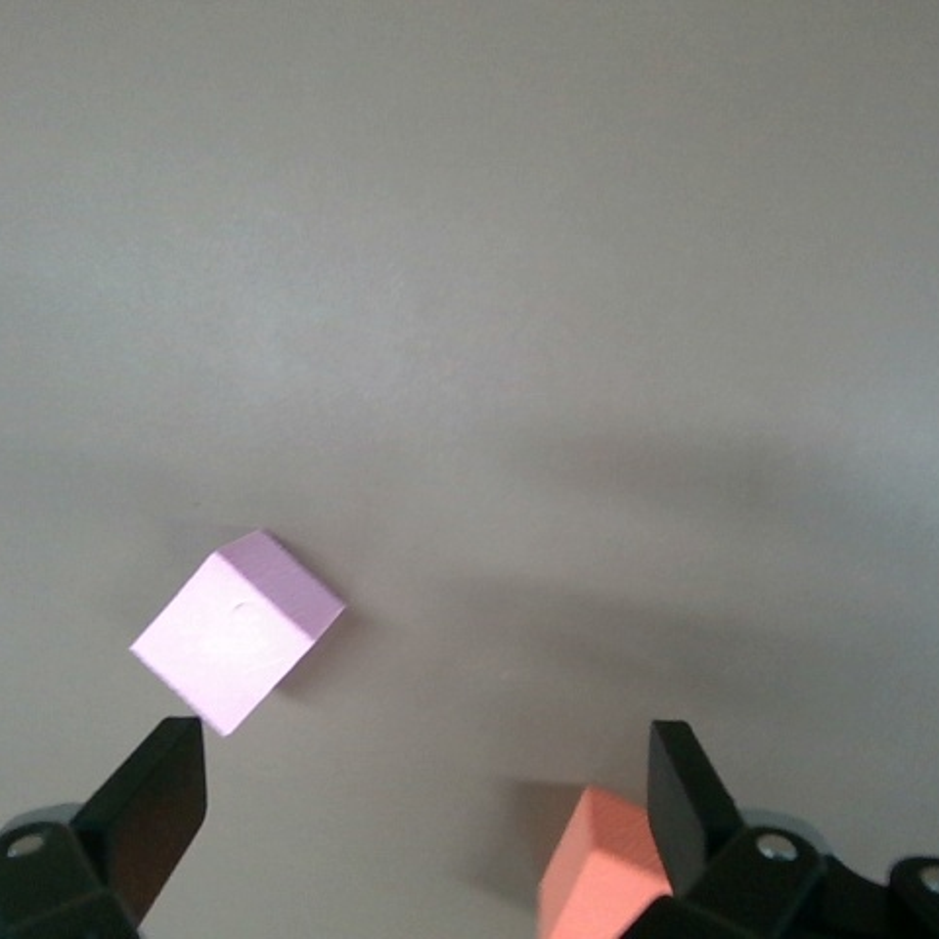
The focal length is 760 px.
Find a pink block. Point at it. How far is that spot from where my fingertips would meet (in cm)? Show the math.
Where the fingertips would meet: pixel (426, 764), depth ~ 16.4 cm
Pink block: pixel (253, 611), depth ~ 33.8 cm
Forward = object depth - fingertip depth = 33.8 - 16.4 = 17.4 cm
Right of the fingertips ~ -8.8 cm
Down from the fingertips ~ -0.3 cm
Total distance = sqrt(forward**2 + right**2 + down**2) = sqrt(17.4**2 + (-8.8)**2 + (-0.3)**2) = 19.5 cm
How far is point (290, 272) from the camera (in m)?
0.378
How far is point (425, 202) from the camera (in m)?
0.369
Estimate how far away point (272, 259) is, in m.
0.379
